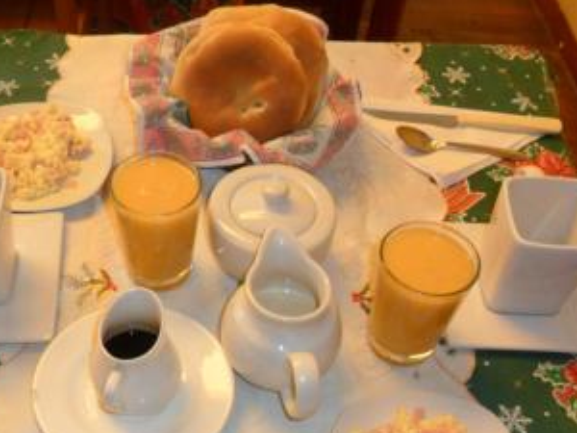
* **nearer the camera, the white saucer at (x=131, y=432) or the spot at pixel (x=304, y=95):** the white saucer at (x=131, y=432)
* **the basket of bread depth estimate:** 94.3 centimeters
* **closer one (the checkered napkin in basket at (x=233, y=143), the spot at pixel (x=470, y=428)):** the spot at pixel (x=470, y=428)
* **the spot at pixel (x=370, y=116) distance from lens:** 101.2 centimeters
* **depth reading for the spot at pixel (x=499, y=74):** 106.3 centimeters
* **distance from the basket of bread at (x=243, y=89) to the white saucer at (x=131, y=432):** 34.0 centimeters
